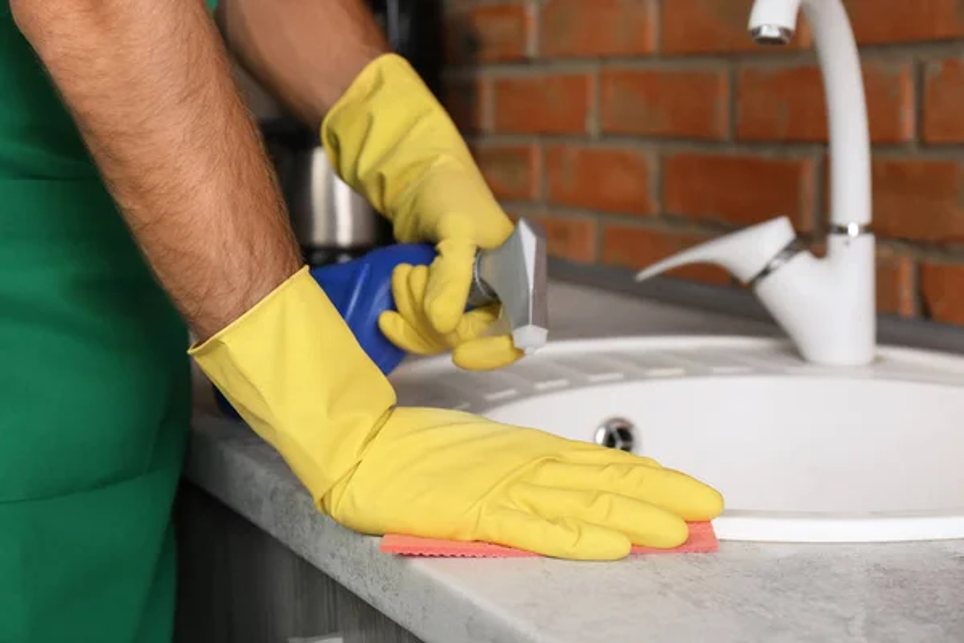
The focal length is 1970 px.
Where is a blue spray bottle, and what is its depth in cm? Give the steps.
Location: (489, 286)
Edges: (216, 389), (543, 274)
Size in the image = sqrt((543 - 216)**2 + (389 - 274)**2) = 347 px
Actual size ~ 20.3 cm
Depth = focal length * actual size / size in the image = 1970 * 20.3 / 347 = 115.2 cm
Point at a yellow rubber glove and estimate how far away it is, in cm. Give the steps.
Location: (431, 447)
Edges: (190, 351), (677, 544)
Size in the image = sqrt((677 - 190)**2 + (544 - 351)**2) = 524 px
Actual size ~ 26.9 cm
Depth = focal length * actual size / size in the image = 1970 * 26.9 / 524 = 101.1 cm
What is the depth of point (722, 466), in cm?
128.7
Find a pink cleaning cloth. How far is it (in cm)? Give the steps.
Location: (482, 548)
Edges: (379, 548), (717, 542)
Size in the image = sqrt((717 - 379)**2 + (548 - 542)**2) = 338 px
Actual size ~ 16.5 cm
Depth = focal length * actual size / size in the image = 1970 * 16.5 / 338 = 96.2 cm
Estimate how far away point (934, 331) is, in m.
1.37
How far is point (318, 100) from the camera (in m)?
1.33
